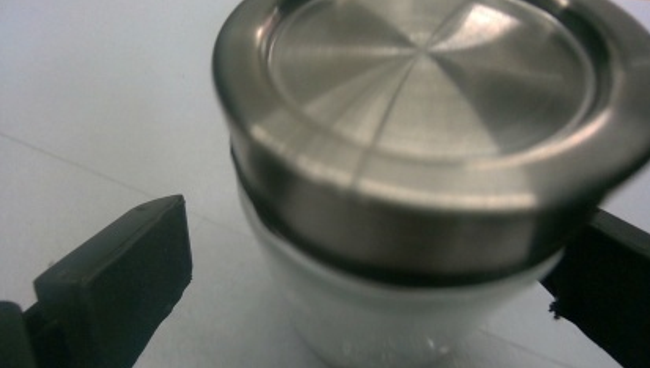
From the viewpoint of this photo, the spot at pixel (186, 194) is 17.4 centimetres away.
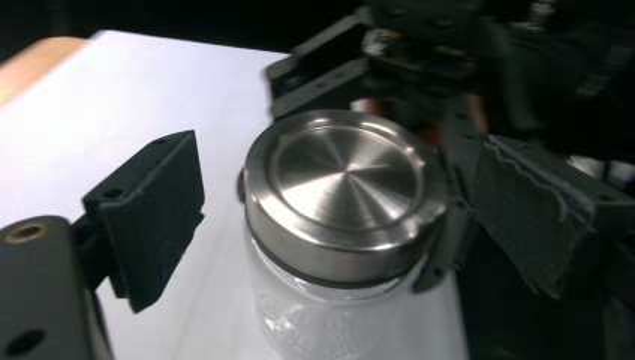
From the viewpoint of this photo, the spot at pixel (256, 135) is 37.7 centimetres away.
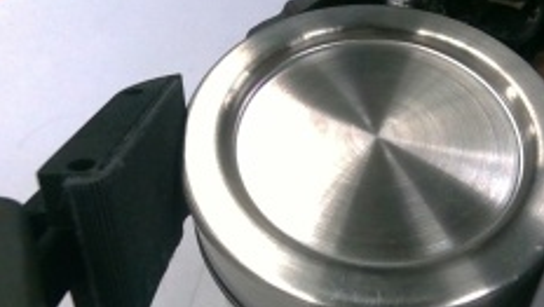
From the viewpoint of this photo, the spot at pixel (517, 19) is 14.3 centimetres away.
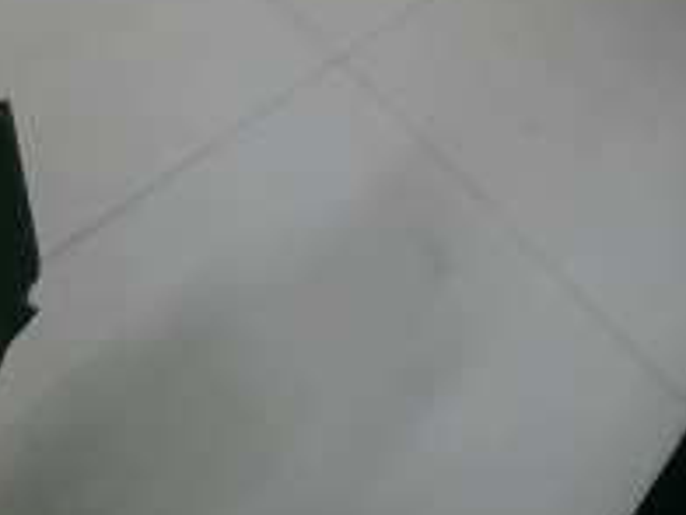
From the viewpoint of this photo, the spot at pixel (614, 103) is 18.4 centimetres away.
